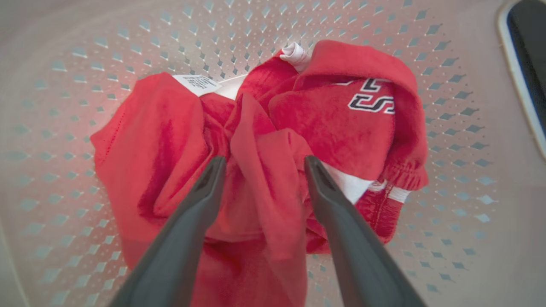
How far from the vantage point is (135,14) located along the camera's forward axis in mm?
102

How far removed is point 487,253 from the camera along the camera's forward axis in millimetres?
123

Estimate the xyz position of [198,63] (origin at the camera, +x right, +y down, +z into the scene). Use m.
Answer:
(-0.059, -0.066, 0.162)

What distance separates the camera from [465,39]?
12.4cm

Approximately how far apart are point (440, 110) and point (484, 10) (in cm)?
6.8

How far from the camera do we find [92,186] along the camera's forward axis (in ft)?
0.47

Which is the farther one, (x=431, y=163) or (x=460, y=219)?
(x=431, y=163)

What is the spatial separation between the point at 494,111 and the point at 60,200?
0.27 meters

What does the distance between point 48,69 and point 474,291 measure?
0.867 feet

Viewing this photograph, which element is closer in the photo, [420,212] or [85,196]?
[85,196]

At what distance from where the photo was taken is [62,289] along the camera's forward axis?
10.3 centimetres

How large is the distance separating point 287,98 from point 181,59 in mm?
83

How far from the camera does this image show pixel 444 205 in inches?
6.32

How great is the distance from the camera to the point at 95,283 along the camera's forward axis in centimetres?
12.0

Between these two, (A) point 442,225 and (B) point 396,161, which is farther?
(A) point 442,225

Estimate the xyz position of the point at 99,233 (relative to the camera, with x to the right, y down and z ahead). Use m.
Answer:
(-0.119, 0.059, 0.136)

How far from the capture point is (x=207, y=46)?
0.489ft

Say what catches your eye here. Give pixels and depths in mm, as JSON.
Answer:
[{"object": "clothing", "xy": [341, 128], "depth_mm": 119}, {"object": "basket wall", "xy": [128, 43], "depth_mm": 116}]
